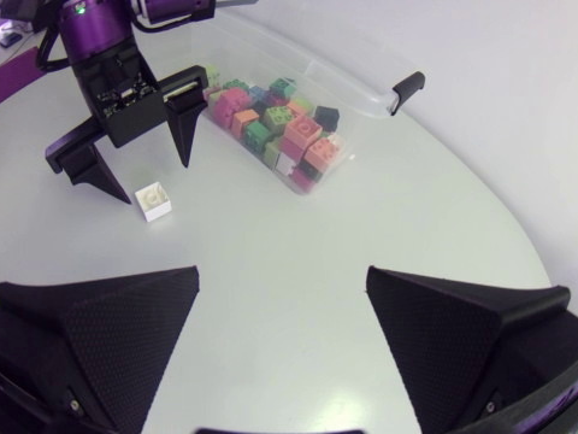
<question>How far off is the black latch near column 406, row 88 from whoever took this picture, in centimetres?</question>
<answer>22.2 centimetres.</answer>
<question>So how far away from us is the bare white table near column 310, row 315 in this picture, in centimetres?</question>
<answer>27.7 centimetres.</answer>
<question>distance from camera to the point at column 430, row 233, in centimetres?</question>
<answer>38.9 centimetres.</answer>
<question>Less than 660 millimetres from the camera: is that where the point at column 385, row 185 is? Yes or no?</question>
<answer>Yes.</answer>
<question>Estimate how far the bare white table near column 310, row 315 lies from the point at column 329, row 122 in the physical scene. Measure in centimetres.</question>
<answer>19.6 centimetres.</answer>
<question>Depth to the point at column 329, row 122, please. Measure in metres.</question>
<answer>0.247 metres.</answer>
